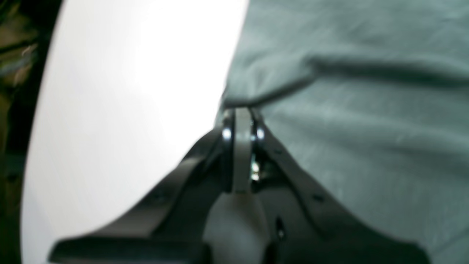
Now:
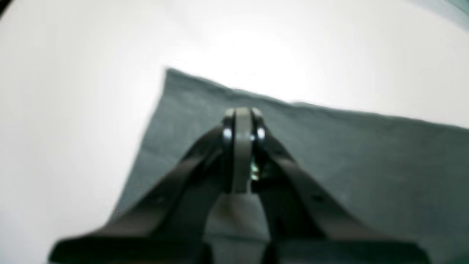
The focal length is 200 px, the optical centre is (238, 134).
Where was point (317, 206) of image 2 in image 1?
on the gripper
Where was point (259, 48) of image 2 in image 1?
out of view
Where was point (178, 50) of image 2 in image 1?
out of view
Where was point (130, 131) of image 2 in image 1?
[231, 17]
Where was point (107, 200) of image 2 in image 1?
[225, 79]
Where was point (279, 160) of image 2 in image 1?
on the gripper
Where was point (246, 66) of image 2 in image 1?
out of view
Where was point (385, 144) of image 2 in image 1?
out of view
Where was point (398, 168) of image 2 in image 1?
out of view
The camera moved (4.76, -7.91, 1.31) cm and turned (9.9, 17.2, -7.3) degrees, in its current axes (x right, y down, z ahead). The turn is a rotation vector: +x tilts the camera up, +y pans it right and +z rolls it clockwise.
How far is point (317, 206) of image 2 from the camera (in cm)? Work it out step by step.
Match in image 1: it moves with the camera, so can't triangulate
Estimated depth ≈ 6.0 cm
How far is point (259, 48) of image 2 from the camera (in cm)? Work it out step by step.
Match in image 1: out of view, so can't triangulate
Estimated depth ≈ 22.4 cm
